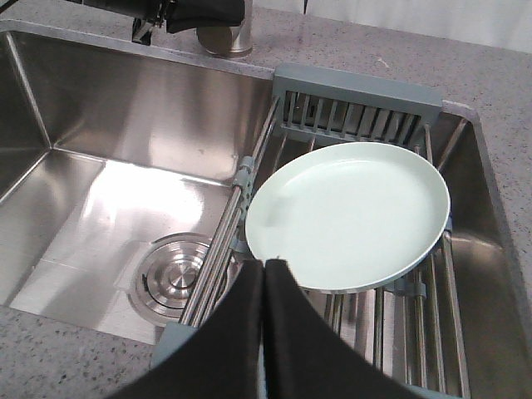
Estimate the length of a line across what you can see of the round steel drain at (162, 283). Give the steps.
Actual size ≈ 12.3 cm
Opposite edges: (146, 319), (186, 233)
Size in pixels = √((186 − 146)² + (319 − 233)²) = 95 px
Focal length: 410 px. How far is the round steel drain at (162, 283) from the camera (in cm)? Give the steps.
Distance = focal length × actual size ÷ size in pixels = 410 × 12.3 ÷ 95 = 53.1 cm
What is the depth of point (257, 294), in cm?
9.4
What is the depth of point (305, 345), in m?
0.074
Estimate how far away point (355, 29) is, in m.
0.611
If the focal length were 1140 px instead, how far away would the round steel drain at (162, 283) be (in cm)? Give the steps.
Distance = focal length × actual size ÷ size in pixels = 1140 × 12.3 ÷ 95 = 147.6 cm
